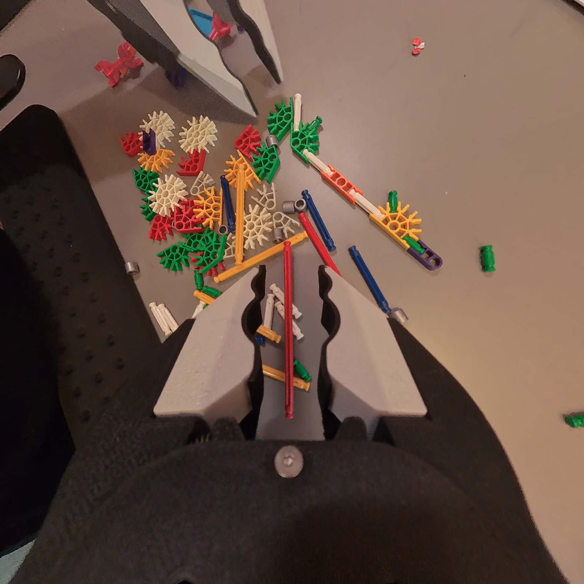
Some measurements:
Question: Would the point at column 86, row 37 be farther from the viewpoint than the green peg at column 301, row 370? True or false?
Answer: true

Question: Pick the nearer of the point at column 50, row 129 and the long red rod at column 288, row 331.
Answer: the long red rod at column 288, row 331

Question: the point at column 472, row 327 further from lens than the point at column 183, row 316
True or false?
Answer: false

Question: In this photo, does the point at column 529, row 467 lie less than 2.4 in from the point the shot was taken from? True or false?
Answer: false

